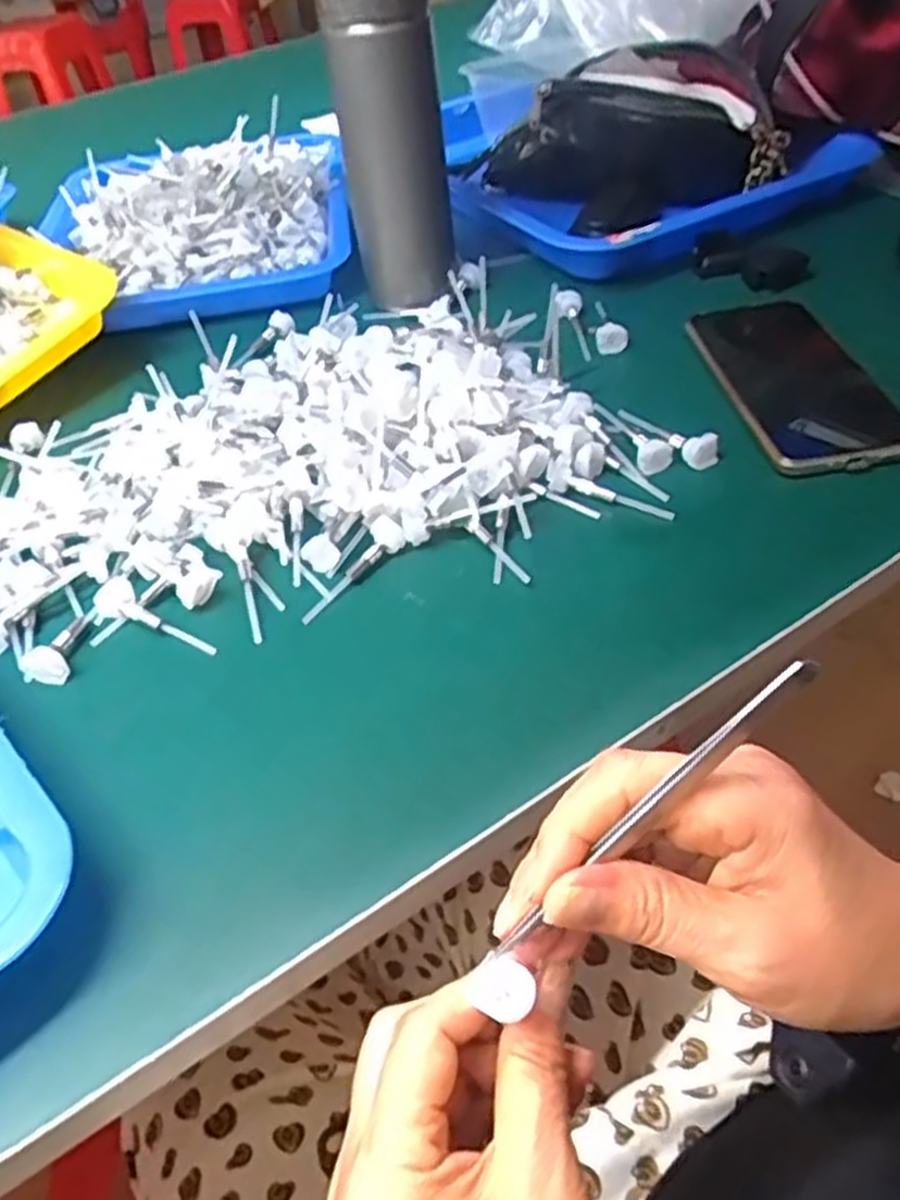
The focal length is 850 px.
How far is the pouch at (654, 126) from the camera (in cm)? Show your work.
Edge pixels: (485, 185), (762, 89)
Real size ≈ 22.8 cm
Size in the image = √((762 - 485)² + (185 - 89)²) = 293 px
Depth = focal length · real size / size in the image = 850 · 22.8 / 293 = 66.1 cm
